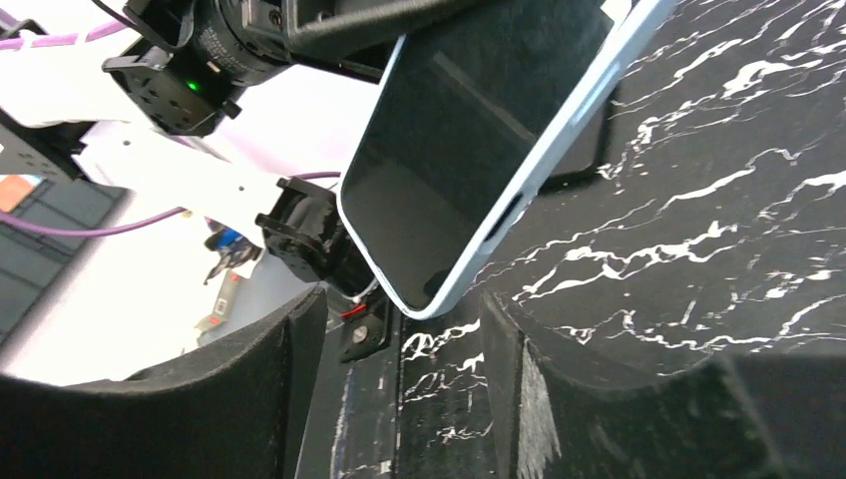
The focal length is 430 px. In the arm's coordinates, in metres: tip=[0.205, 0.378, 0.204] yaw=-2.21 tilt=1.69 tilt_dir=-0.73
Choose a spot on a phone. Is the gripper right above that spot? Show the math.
Phone: at (501, 79)
Where the gripper would land: (411, 303)
Gap right in the image: about 0.063 m
Gap up in the image: about 0.022 m
Image right, in the arm's axes = (cos(yaw), sin(yaw)) = (cos(-2.21), sin(-2.21)) = (-0.597, -0.803)
Image up, in the arm's axes = (-sin(yaw), cos(yaw)) = (0.803, -0.597)
Move = gap right * image right + gap up * image up = 0.063 * (-0.597, -0.803) + 0.022 * (0.803, -0.597) = (-0.020, -0.064) m
Goal = tip + move = (0.205, 0.378) + (-0.020, -0.064) = (0.185, 0.314) m
Length of the move = sqrt((-0.020)^2 + (-0.064)^2) = 0.067 m
Lined up (within 0.02 m)? 0.067 >= 0.02, so no
